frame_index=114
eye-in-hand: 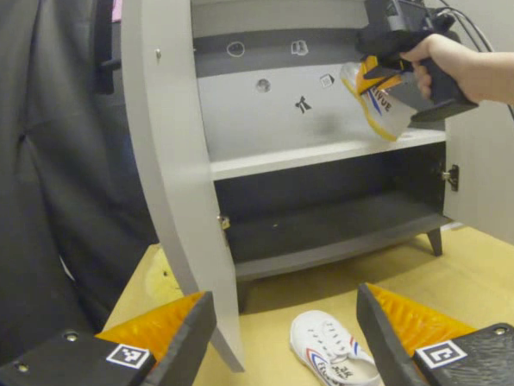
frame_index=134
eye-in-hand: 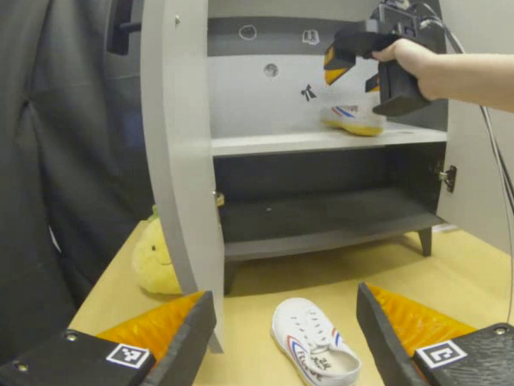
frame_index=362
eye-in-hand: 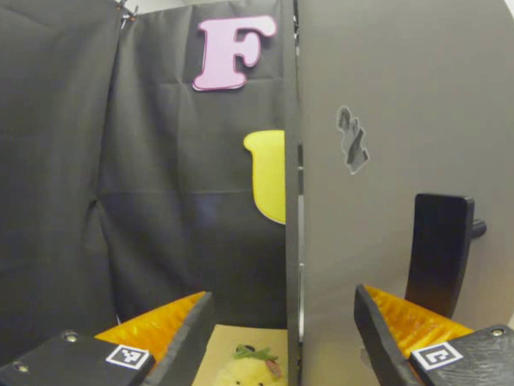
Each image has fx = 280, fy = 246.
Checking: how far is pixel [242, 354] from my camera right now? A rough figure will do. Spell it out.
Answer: fifty-eight centimetres
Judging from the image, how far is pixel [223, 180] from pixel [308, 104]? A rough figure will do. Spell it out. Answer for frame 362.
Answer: fifty-nine centimetres
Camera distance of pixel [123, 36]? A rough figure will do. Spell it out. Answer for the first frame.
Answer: fourteen centimetres
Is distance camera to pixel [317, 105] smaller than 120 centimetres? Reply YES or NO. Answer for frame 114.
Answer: YES
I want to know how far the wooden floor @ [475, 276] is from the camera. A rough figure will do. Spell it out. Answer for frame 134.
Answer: forty-three centimetres
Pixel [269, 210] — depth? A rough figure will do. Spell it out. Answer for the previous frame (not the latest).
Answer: sixty-three centimetres
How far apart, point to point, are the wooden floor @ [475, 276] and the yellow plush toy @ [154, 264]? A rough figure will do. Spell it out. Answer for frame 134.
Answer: sixty-five centimetres
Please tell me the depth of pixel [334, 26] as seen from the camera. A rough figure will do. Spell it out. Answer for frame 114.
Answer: fifty-six centimetres
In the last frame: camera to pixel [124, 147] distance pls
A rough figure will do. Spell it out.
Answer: eighty-five centimetres
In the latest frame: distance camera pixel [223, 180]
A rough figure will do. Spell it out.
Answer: eighty-five centimetres
